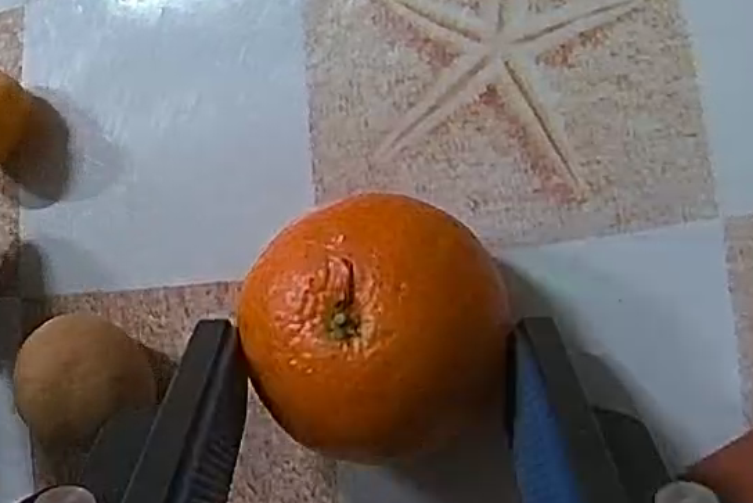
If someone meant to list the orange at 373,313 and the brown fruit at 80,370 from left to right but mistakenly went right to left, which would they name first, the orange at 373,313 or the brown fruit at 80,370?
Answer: the orange
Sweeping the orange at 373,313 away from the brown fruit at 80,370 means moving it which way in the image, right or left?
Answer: right
